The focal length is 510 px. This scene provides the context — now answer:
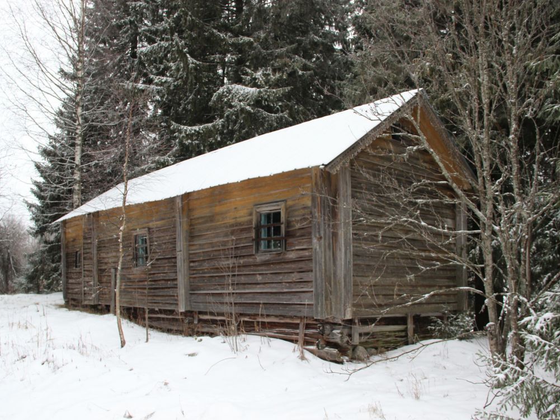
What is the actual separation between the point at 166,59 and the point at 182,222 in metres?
14.7

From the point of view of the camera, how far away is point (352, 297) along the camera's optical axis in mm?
10062

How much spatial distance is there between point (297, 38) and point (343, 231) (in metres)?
16.9

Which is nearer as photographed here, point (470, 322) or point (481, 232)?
point (481, 232)

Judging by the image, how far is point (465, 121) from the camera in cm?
680

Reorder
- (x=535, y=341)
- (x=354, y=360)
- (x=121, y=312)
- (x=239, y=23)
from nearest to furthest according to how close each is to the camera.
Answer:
(x=535, y=341) < (x=354, y=360) < (x=121, y=312) < (x=239, y=23)

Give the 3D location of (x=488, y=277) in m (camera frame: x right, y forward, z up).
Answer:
(2.63, 6.44, -0.85)

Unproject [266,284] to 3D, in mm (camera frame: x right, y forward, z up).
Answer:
(-296, 11121, -1633)

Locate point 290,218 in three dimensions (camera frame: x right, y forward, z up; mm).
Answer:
(221, 10624, -188)

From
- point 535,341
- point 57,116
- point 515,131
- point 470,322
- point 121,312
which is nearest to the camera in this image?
point 535,341

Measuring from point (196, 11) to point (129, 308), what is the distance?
50.5 ft

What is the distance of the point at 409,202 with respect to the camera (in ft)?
39.0

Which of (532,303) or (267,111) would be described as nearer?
(532,303)

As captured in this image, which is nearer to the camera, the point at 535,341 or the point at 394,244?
the point at 535,341

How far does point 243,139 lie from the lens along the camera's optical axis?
2294 cm

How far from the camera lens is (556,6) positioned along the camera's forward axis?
372 inches

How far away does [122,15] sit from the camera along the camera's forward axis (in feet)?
88.5

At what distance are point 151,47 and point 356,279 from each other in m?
18.9

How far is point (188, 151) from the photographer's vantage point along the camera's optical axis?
80.9 feet

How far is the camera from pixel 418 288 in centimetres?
1185

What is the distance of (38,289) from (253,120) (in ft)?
51.7

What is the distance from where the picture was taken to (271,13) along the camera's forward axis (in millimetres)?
23794

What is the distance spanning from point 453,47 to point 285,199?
601cm
